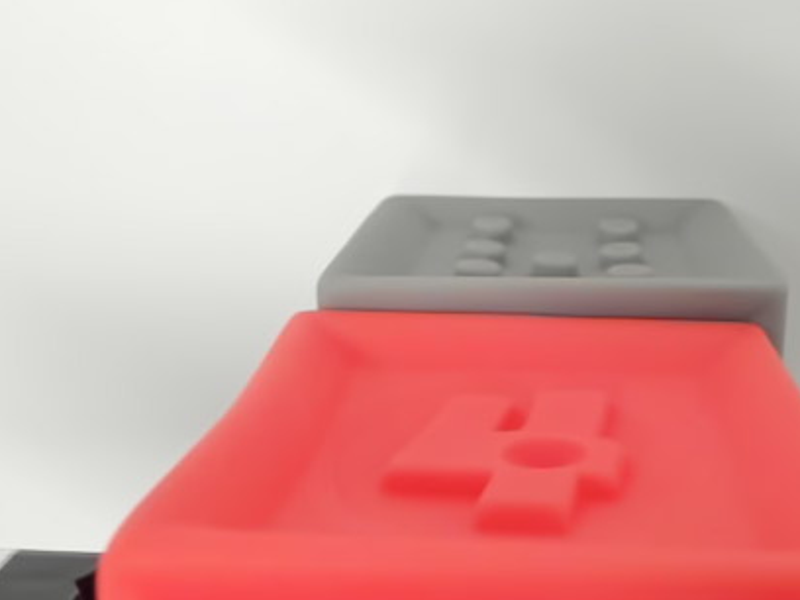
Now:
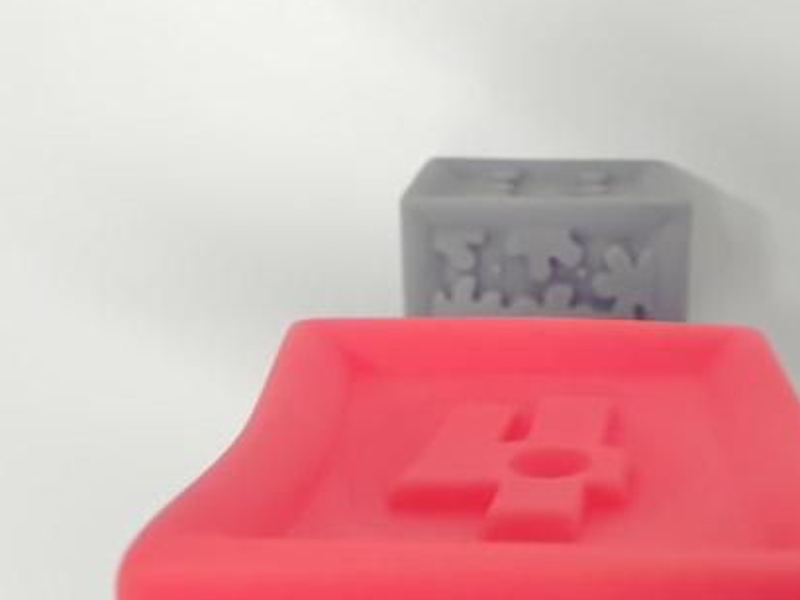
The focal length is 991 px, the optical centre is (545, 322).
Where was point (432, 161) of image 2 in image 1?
[390, 200]
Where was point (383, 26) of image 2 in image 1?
[315, 6]
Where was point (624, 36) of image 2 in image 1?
[666, 22]
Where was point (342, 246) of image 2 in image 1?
[261, 318]
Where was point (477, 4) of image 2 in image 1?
out of view
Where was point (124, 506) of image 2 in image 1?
out of view
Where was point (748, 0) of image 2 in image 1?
out of view
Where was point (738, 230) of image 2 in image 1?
out of view
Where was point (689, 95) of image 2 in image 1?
[758, 107]
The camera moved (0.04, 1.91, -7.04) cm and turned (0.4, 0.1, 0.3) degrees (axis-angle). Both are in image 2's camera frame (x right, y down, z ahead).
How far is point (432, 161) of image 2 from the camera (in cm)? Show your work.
Match in image 1: (390, 200)
Lens distortion: small
Corrected for the turn = (390, 200) rotated by (-0.4, -0.1, -0.3) degrees = (388, 208)
Parallax in y = 208 - 161 = 47 px
Pixels from centre = 208 - 322 = -114 px
Depth = (focal length * move down - pixels from centre * move ahead) / parallax = (991 * 1.91 - (-114) * (-7.04)) / 47 = (1892.81 - 802.56) / 47 = 1090.25 / 47 = 23.2 cm
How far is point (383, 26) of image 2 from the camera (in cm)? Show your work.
Match in image 1: (315, 6)
Lens distortion: small
Corrected for the turn = (315, 6) rotated by (-0.4, -0.1, -0.3) degrees = (312, 15)
Parallax in x = 312 - 383 = -71 px
Pixels from centre = 312 - 545 = -233 px
Depth = (focal length * move right - pixels from centre * move ahead) / parallax = (991 * 0.04 - (-233) * (-7.04)) / (-71) = (39.64 - 1640.32) / (-71) = -1600.68 / (-71) = 22.5 cm
